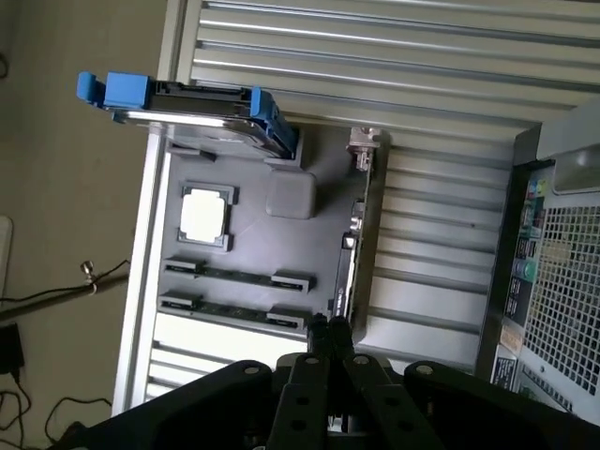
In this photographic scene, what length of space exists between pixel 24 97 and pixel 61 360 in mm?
973

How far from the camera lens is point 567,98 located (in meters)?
0.331

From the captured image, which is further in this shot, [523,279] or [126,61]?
[126,61]

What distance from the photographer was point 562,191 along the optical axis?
0.884ft

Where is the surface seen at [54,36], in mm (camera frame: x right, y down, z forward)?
(-878, -694, 1310)

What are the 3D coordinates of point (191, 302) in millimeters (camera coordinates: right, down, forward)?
(-103, 70, 354)

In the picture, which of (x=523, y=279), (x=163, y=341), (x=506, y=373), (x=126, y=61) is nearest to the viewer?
(x=523, y=279)

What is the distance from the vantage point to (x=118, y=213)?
4.230 feet

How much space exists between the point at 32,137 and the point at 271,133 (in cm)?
147.6

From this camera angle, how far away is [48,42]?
4.315 feet

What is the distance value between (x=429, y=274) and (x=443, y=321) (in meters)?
0.047

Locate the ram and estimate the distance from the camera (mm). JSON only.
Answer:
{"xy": [353, 246], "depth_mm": 283}

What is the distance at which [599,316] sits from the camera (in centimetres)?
21.3

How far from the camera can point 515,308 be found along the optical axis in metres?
0.313

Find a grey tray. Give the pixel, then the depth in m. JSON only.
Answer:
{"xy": [282, 246], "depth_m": 0.362}

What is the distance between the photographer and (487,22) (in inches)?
13.38

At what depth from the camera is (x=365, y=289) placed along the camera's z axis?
346 millimetres

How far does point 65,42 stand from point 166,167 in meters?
1.299

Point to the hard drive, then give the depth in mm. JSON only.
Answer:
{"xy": [188, 98], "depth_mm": 218}

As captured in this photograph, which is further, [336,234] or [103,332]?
[103,332]
